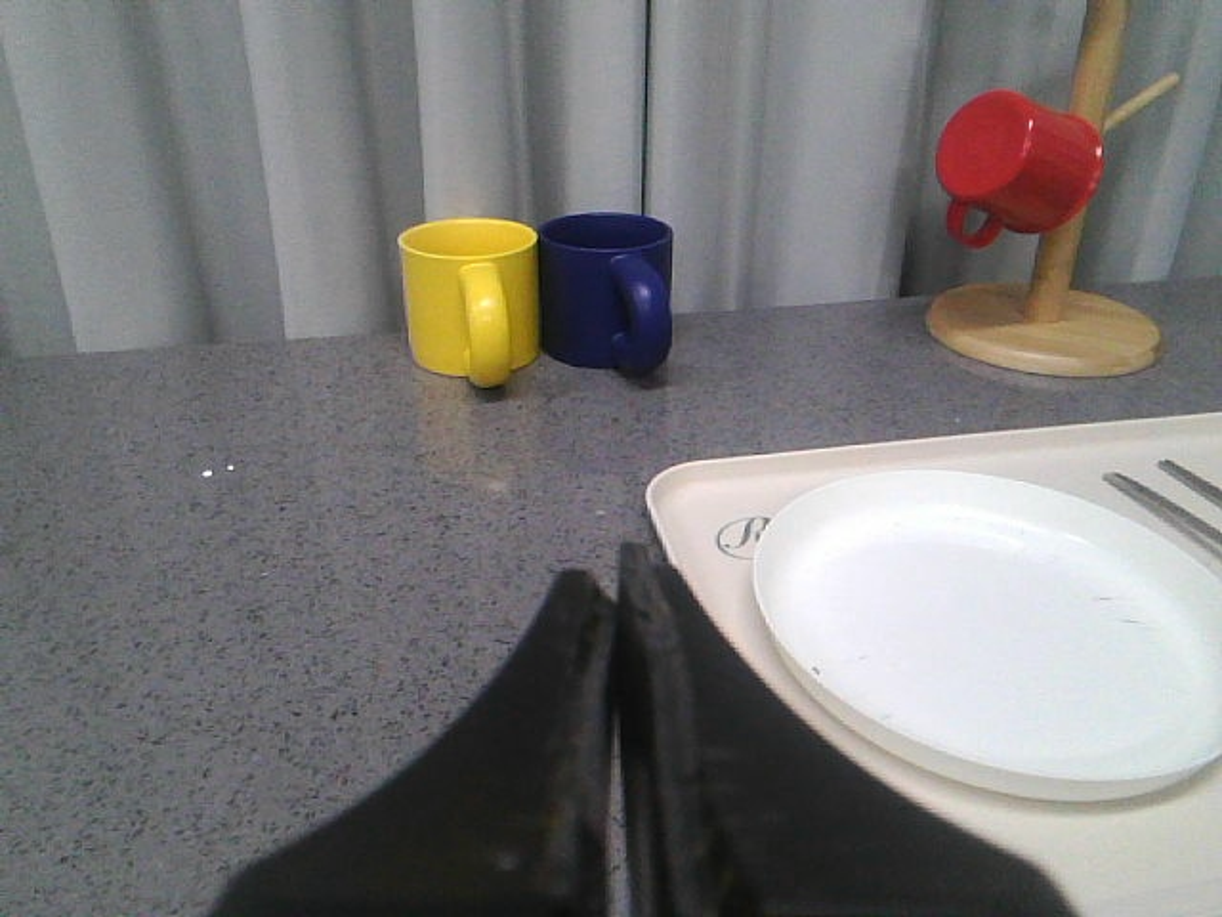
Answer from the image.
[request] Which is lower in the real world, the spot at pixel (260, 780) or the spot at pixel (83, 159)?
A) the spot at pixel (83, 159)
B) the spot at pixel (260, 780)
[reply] B)
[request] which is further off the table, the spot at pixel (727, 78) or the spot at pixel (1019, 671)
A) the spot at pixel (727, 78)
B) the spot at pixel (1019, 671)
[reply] A)
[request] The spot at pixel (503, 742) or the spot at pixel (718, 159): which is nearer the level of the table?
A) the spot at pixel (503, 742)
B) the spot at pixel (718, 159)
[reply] B)
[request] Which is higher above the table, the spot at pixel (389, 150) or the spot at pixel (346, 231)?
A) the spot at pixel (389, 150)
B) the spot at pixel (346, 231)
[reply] A)
